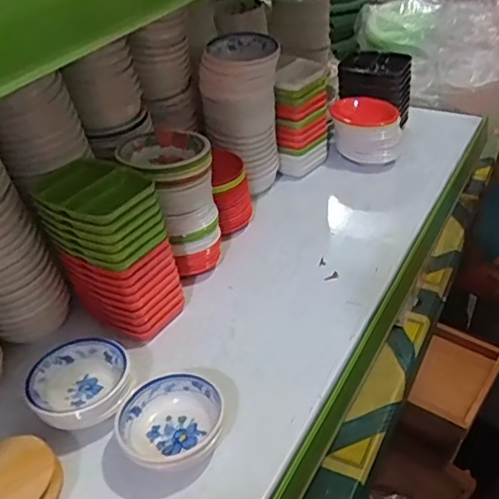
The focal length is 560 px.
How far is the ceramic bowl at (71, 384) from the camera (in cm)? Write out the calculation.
Edge pixels: (24, 382), (132, 382)
Actual size ≈ 9.7 cm
Size in the image = 132 - 24 = 108 px
Depth = focal length × actual size / size in the image = 560 × 9.7 / 108 = 50.3 cm
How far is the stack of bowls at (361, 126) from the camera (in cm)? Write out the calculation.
Edge pixels: (333, 130), (402, 130)
Actual size ≈ 9.8 cm
Size in the image = 402 - 333 = 69 px
Depth = focal length × actual size / size in the image = 560 × 9.8 / 69 = 79.5 cm
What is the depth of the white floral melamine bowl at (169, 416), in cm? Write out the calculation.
Edge pixels: (114, 421), (222, 421)
Actual size ≈ 9.2 cm
Size in the image = 222 - 114 = 108 px
Depth = focal length × actual size / size in the image = 560 × 9.2 / 108 = 47.7 cm
